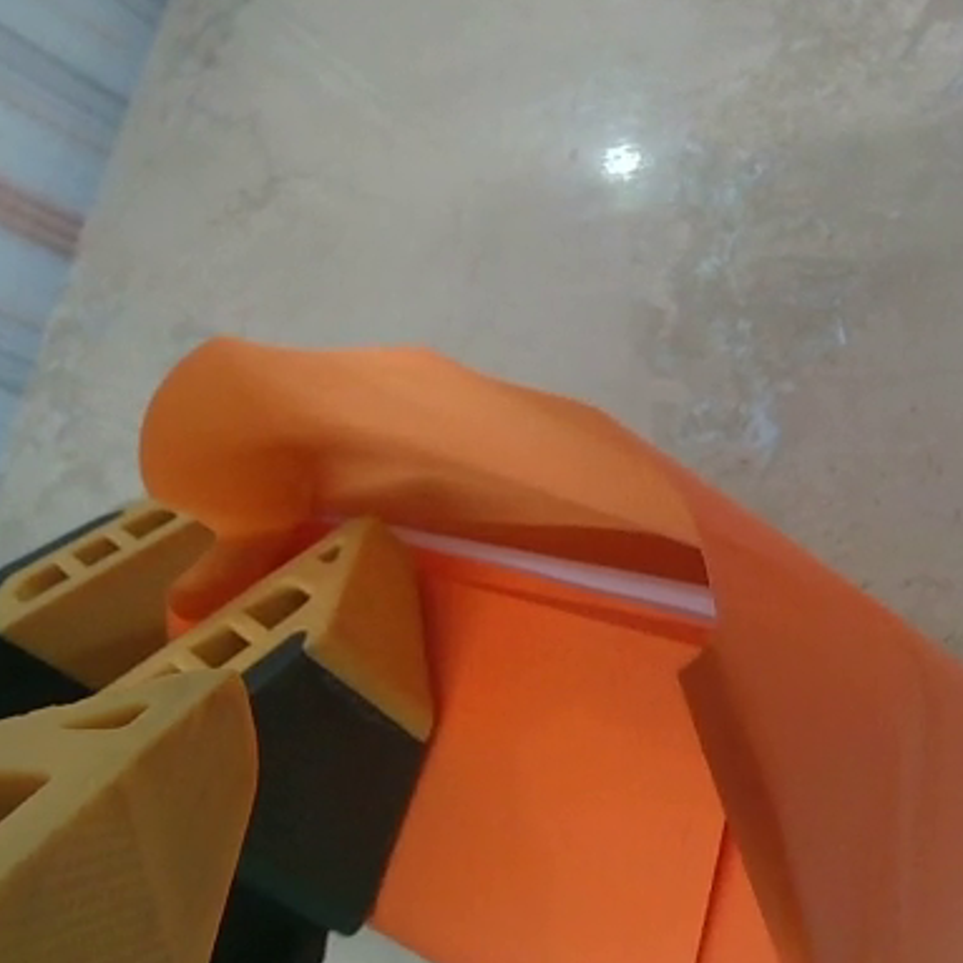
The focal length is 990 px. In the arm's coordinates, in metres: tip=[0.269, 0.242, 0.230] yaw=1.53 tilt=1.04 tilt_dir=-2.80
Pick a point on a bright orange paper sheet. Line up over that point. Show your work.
Bright orange paper sheet: at (798, 758)
Where the gripper would land: (709, 734)
Error right in the image ≈ 0.004 m
Error up in the image ≈ -0.001 m
Image right, in the arm's axes = (cos(yaw), sin(yaw)) = (cos(1.53), sin(1.53)) = (0.041, 0.999)
Image up, in the arm's axes = (-sin(yaw), cos(yaw)) = (-0.999, 0.041)
Move = error right × image right + error up × image up = 0.004 × (0.041, 0.999) + (-0.001) × (-0.999, 0.041) = (0.001, 0.004) m
Target = tip + move = (0.269, 0.242) + (0.001, 0.004) = (0.270, 0.246) m
Length of the move = √(0.001² + 0.004²) = 0.004 m
Lined up to begin with (within 0.02 m)? 0.004 < 0.02, so yes
